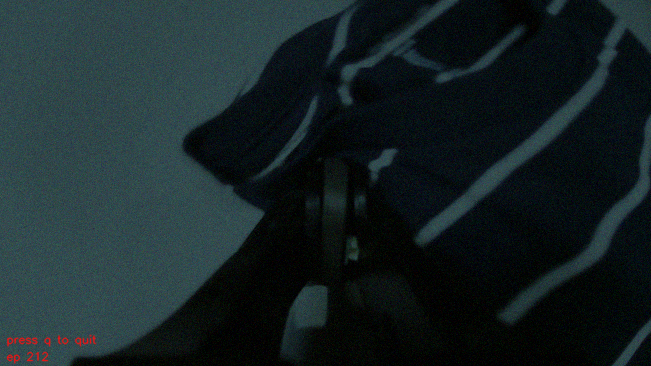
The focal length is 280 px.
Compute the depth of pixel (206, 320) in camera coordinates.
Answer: 5.1 cm
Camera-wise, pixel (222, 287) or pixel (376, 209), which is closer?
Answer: Pixel (222, 287)
